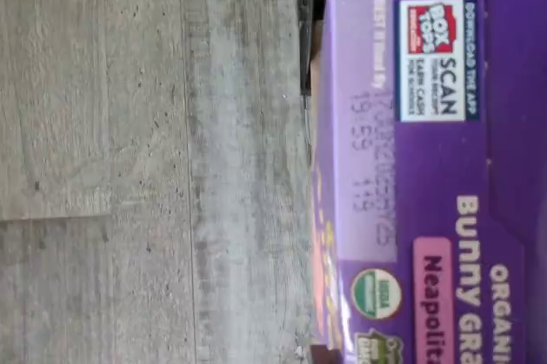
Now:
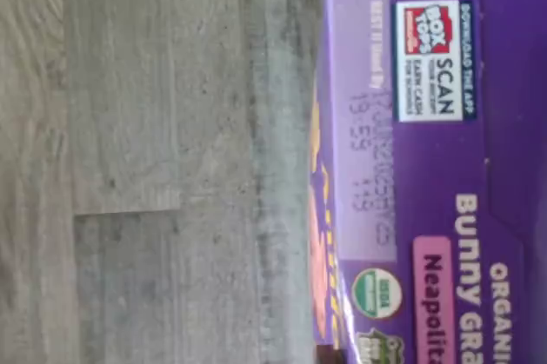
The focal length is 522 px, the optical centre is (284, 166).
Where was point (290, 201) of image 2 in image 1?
[232, 205]
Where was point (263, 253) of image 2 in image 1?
[202, 263]
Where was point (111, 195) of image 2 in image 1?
[36, 198]
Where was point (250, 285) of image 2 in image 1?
[186, 299]
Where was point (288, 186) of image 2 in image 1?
[230, 189]
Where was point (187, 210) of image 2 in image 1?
[118, 216]
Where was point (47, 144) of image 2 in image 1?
out of view
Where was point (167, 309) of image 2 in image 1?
[94, 325]
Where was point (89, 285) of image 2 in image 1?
[10, 297]
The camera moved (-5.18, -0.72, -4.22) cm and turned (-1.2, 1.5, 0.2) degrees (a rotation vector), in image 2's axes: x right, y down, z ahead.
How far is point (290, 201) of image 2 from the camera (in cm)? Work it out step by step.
Match in image 1: (232, 205)
Lens distortion: small
Corrected for the turn = (232, 205) rotated by (1.2, -1.5, -0.2) degrees = (218, 194)
Shift in x = 218 - 290 = -72 px
Pixels from centre = 218 - 284 = -66 px
Depth = (focal length * move right - pixels from centre * move ahead) / shift = (522 * (-5.18) - (-66) * (-4.22)) / (-72) = (-2703.96 - 278.52) / (-72) = -2982.48 / (-72) = 41.4 cm
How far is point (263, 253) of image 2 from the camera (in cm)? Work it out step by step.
Match in image 1: (202, 263)
Lens distortion: small
Corrected for the turn = (202, 263) rotated by (1.2, -1.5, -0.2) degrees = (189, 252)
Shift in x = 189 - 263 = -74 px
Pixels from centre = 189 - 284 = -95 px
Depth = (focal length * move right - pixels from centre * move ahead) / shift = (522 * (-5.18) - (-95) * (-4.22)) / (-74) = (-2703.96 - 400.9) / (-74) = -3104.86 / (-74) = 42.0 cm
